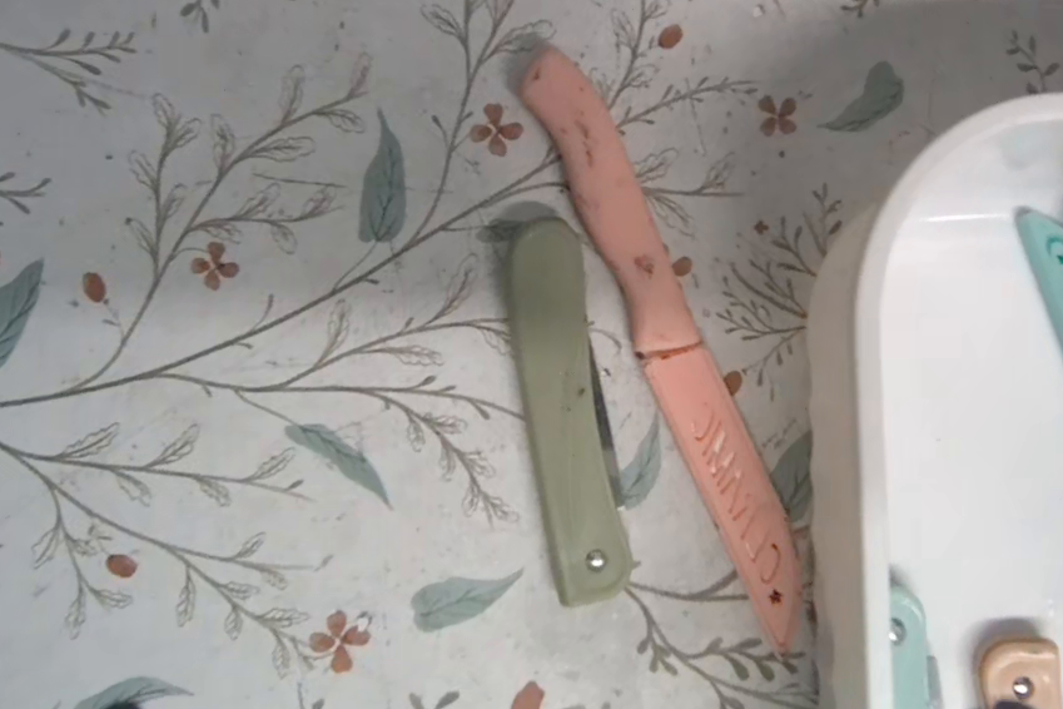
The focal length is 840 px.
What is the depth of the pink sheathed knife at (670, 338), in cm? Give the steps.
True size ≈ 16.6 cm
Edges: (542, 51), (796, 619)
Size in the image = √((796 − 542)² + (619 − 51)²) = 622 px
Depth = focal length × true size ÷ size in the image = 840 × 16.6 ÷ 622 = 22.4 cm
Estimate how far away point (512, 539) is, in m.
0.24
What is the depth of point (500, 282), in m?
0.24
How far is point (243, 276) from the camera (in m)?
0.24
